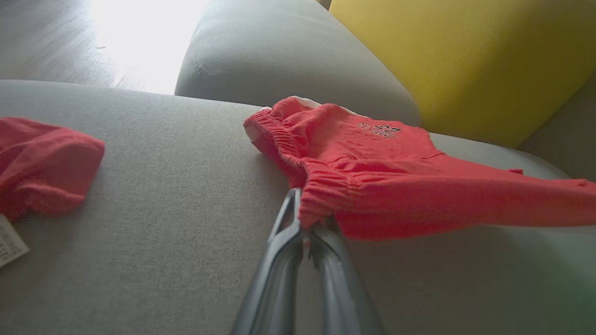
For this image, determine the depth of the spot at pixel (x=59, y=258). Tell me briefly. Roughly 132 millimetres from the viewpoint.
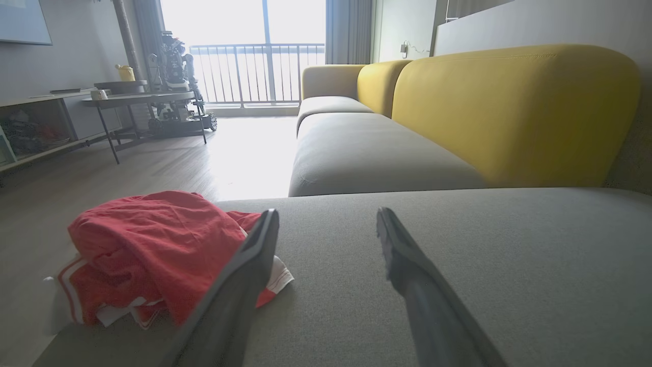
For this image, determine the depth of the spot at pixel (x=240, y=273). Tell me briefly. Roughly 72 millimetres from the viewpoint.
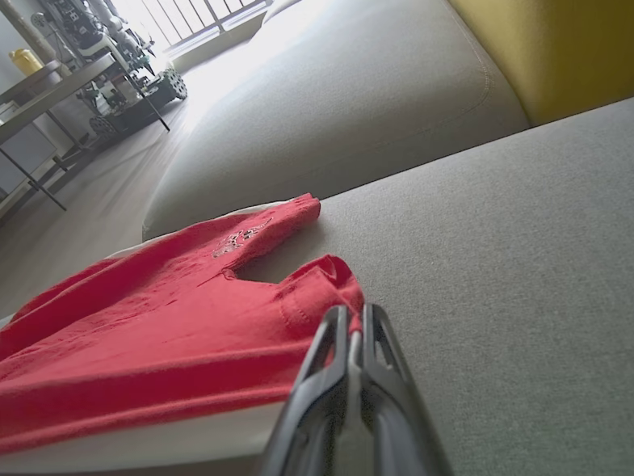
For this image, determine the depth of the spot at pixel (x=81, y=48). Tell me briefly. Roughly 2614 millimetres from the viewpoint.
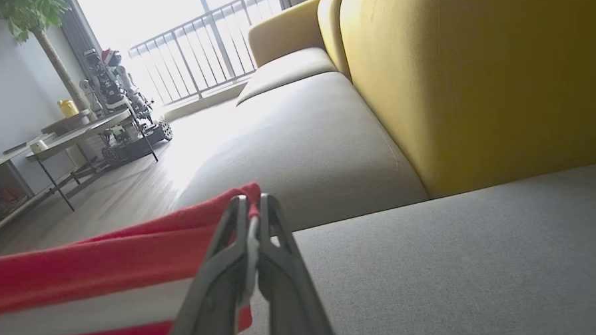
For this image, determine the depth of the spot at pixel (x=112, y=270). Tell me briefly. Roughly 97 millimetres from the viewpoint.
